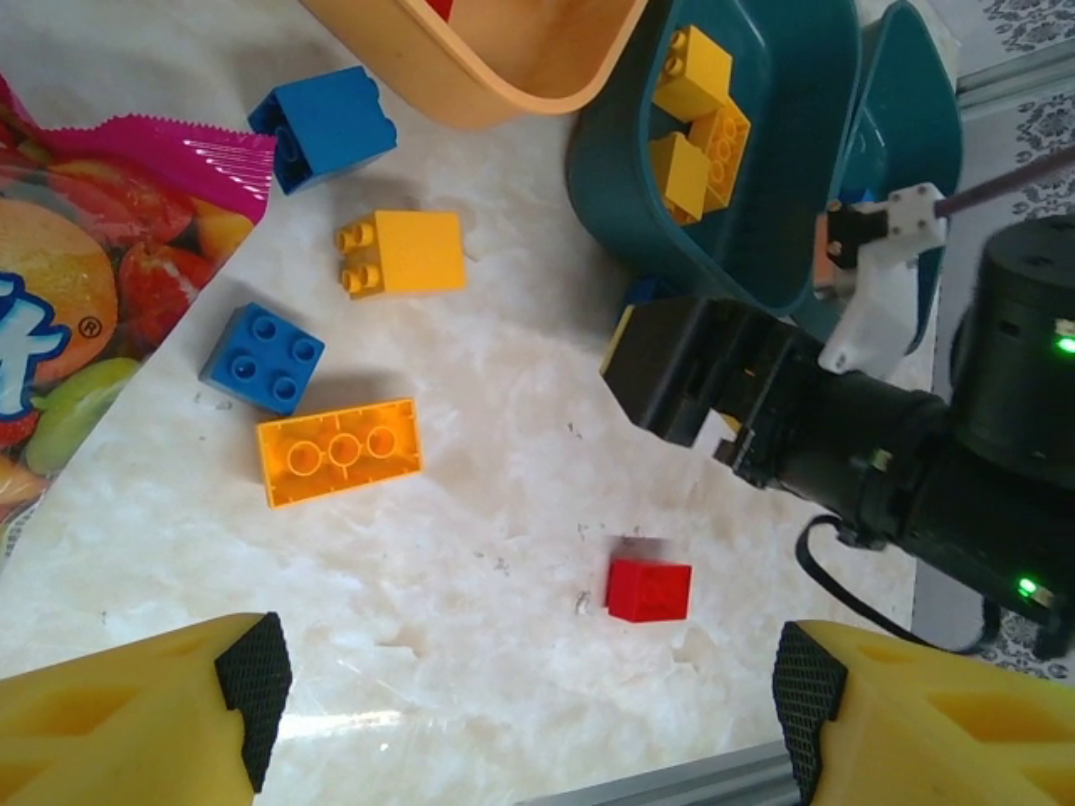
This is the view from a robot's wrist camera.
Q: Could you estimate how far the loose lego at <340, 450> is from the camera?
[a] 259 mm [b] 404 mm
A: a
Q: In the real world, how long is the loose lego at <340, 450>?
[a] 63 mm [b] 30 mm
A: a
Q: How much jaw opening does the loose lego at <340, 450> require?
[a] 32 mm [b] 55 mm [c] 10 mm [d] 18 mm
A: a
